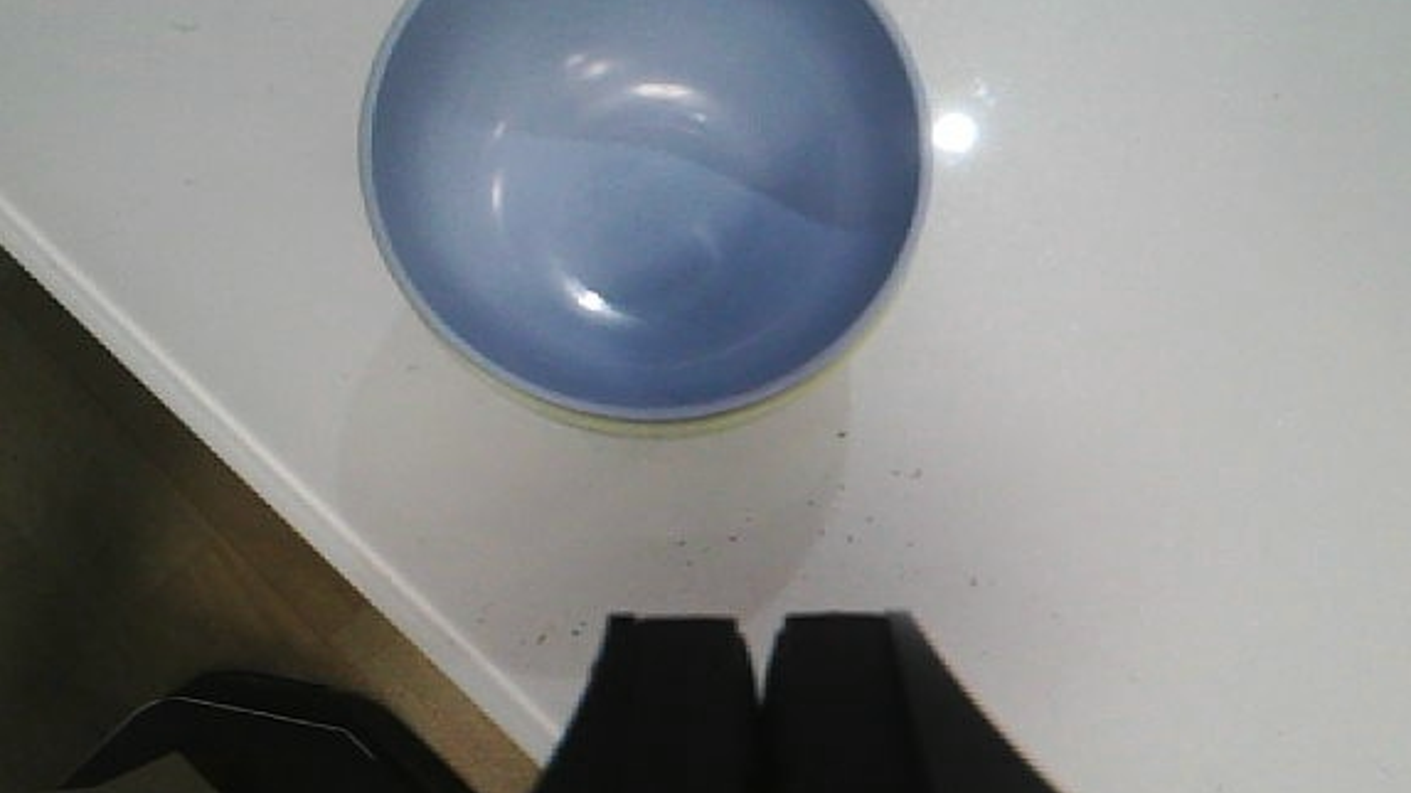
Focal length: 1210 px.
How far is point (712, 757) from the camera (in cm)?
9.1
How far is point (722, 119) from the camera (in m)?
0.34
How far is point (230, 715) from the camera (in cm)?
93.4
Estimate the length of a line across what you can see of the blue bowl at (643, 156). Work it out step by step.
Actual size ≈ 13.3 cm
Edges: (363, 155), (924, 155)
Apparent size = 924 − 363 = 561 px
